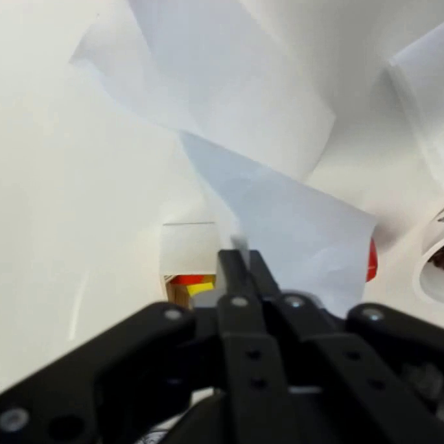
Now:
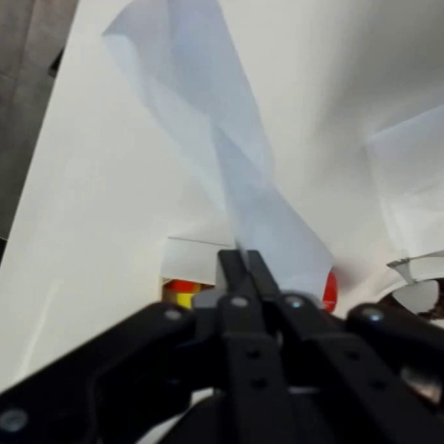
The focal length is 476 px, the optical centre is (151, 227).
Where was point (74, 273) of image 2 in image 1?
[71, 280]
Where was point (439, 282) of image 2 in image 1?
out of view
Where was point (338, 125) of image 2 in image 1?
[347, 50]
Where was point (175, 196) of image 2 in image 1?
[162, 176]
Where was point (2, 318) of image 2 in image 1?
[10, 337]
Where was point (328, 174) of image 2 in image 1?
[344, 116]
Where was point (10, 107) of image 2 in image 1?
out of view
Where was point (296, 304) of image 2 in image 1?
on the gripper
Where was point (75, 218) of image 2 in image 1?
[54, 222]
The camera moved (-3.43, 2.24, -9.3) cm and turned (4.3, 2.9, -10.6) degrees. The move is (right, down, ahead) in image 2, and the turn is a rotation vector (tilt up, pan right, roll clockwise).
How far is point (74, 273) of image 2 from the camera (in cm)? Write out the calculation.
In image 1: (71, 280)
Lens distortion: small
Without the rotation = (71, 280) rotated by (-4.3, -2.9, 10.6) degrees = (33, 299)
Shift in x = 33 − 74 = -41 px
Pixels from centre = 33 − 151 = -118 px
Depth = (focal length × move right − pixels from centre × move ahead) / shift = (476 × (-3.43) − (-118) × (-9.3)) / (-41) = (-1632.68 − 1097.4) / (-41) = -2730.08 / (-41) = 66.6 cm
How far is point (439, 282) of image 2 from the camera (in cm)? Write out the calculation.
In image 1: out of view, so can't triangulate
Depth ≈ 54.8 cm
